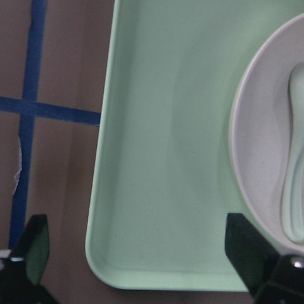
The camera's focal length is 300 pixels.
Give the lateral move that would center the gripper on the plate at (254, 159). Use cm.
right: 10.2 cm

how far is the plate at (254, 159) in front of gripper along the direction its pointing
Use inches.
3.6 in

